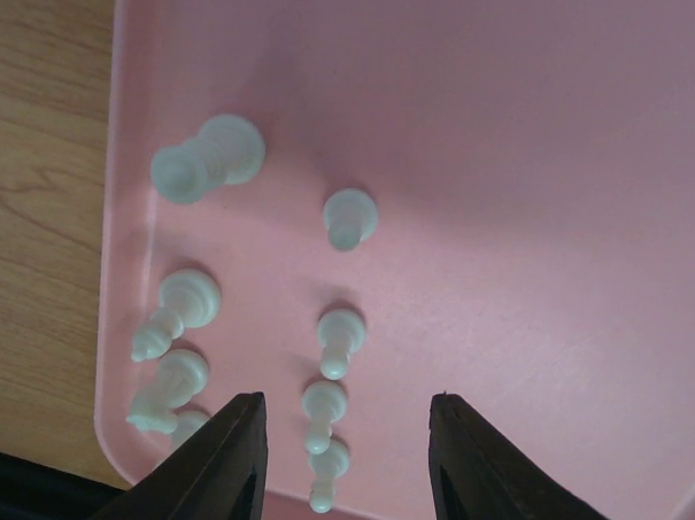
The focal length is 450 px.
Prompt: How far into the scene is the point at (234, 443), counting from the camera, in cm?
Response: about 7.2cm

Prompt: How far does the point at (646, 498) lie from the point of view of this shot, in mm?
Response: about 161mm

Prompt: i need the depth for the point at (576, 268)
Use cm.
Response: about 13.3cm

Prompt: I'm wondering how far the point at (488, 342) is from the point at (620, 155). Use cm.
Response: about 6.6cm

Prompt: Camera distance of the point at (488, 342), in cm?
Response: about 14.5cm

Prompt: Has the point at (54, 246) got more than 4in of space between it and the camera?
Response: yes

